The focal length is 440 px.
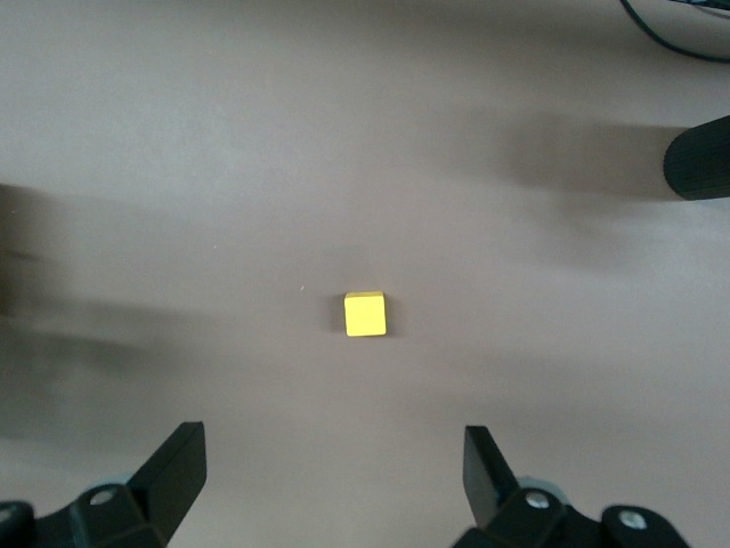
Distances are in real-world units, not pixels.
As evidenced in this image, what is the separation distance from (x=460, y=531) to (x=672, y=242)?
50.1 cm

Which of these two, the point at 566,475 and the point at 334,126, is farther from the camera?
the point at 566,475

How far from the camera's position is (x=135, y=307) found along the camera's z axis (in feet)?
2.00

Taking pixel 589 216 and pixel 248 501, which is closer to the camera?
pixel 589 216

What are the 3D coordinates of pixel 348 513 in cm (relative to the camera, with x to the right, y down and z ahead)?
(-2.8, 34.3, 63.5)

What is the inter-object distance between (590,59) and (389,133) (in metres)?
0.28

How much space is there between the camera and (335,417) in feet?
2.04

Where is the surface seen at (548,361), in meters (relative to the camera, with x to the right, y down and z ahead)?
(0.249, 0.118, 0.609)

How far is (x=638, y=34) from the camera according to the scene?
0.57 m

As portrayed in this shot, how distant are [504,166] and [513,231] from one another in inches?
3.43

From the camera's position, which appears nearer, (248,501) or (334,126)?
(334,126)

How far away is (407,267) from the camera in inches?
23.60

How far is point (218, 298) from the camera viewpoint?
607 mm

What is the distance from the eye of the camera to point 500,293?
1.971 feet

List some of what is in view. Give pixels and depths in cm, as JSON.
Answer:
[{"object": "block", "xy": [365, 314], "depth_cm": 55.8}]

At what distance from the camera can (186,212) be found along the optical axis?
23.46 inches

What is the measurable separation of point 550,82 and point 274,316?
1.579 feet

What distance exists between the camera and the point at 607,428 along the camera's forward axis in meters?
0.62
